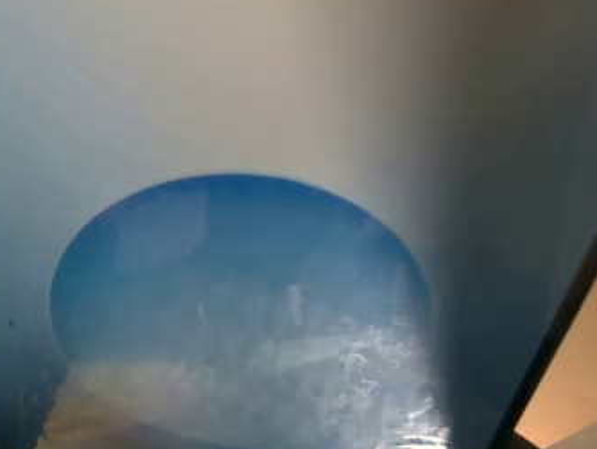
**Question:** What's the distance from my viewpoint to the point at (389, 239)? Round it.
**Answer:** 6 centimeters

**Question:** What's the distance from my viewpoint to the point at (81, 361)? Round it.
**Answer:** 7 centimeters

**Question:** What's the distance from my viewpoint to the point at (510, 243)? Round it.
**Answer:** 6 centimeters

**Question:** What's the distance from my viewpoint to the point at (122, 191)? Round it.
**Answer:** 6 centimeters

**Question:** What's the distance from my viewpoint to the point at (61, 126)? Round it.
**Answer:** 5 centimeters

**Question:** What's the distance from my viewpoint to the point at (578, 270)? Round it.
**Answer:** 7 centimeters

